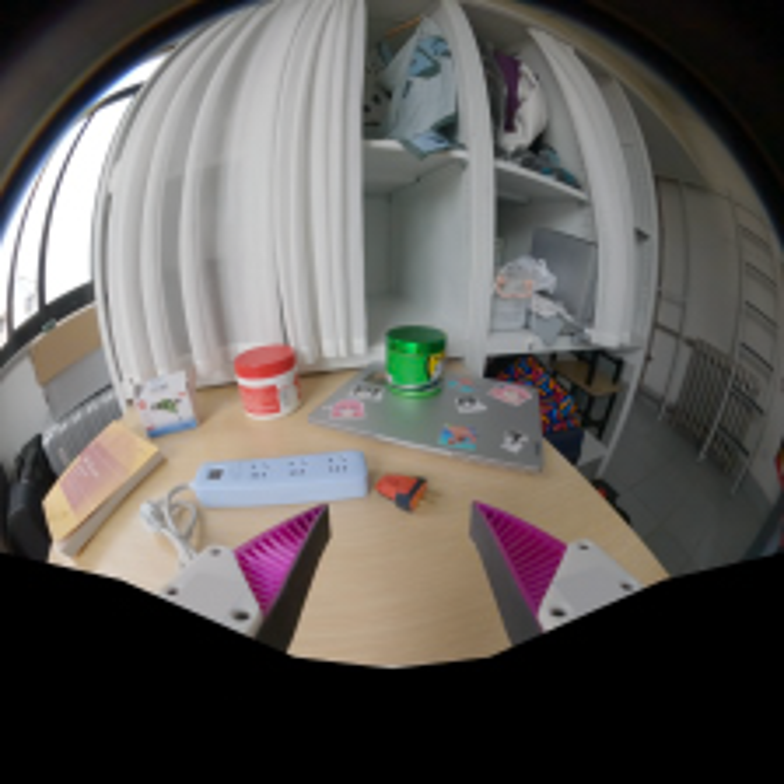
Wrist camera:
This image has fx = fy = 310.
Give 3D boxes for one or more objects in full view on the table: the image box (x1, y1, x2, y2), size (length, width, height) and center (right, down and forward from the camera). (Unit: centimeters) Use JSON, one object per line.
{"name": "orange plug adapter", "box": [374, 476, 427, 511], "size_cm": [4.7, 3.5, 2.3], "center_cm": [1.1, 9.8, 29.3]}
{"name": "light blue power strip", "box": [189, 452, 368, 508], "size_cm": [18.5, 4.1, 3.2], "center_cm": [-11.7, 9.6, 28.9]}

